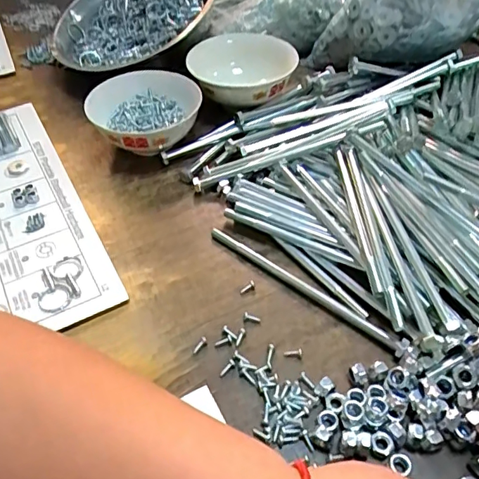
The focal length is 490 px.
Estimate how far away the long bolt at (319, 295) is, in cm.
44.6
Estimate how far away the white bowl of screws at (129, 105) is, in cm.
58.6
